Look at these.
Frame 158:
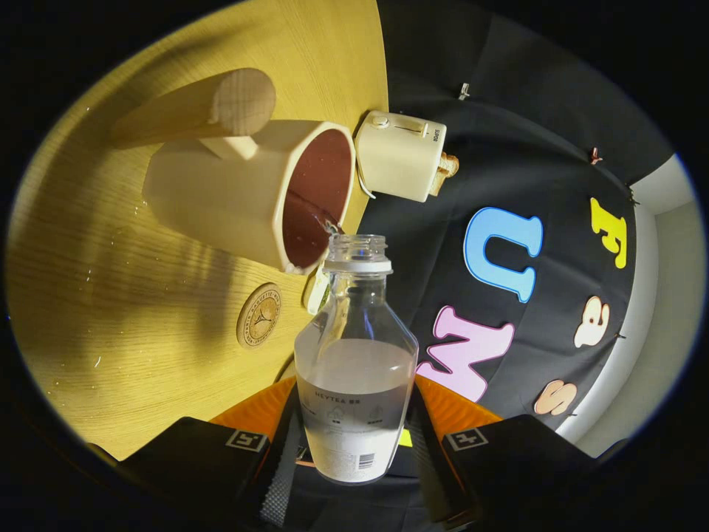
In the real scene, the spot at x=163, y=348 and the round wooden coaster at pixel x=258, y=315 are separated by thirteen centimetres, point to point.
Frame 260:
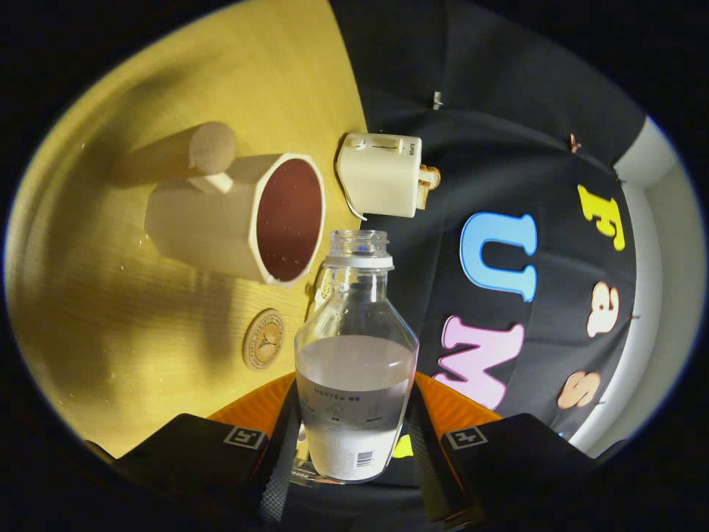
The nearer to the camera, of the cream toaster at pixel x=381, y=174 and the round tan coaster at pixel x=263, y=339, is the round tan coaster.
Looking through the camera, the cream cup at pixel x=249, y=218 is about nine centimetres away.
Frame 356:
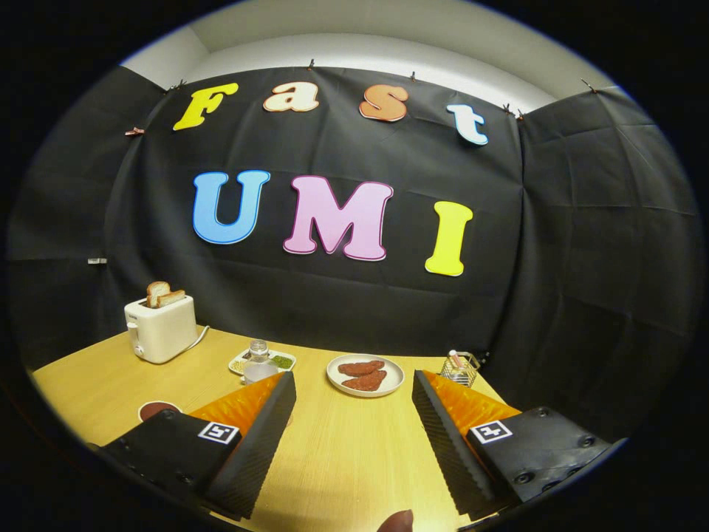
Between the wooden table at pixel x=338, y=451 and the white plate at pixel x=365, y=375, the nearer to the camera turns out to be the wooden table.
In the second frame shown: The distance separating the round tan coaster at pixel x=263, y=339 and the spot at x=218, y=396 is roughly nine centimetres.
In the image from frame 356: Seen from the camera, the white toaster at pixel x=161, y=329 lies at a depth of forty-four centimetres.
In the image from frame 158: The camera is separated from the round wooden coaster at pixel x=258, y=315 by twenty-five centimetres.
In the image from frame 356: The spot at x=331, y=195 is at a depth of seventy-seven centimetres.
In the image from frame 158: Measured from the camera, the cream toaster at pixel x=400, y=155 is thirty-nine centimetres away.
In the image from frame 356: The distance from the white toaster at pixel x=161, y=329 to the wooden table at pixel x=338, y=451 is fifty-one centimetres.
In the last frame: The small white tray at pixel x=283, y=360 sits fifty-seven centimetres from the camera.
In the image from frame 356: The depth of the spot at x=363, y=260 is seventy-nine centimetres.
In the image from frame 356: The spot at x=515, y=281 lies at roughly eighty centimetres from the camera.
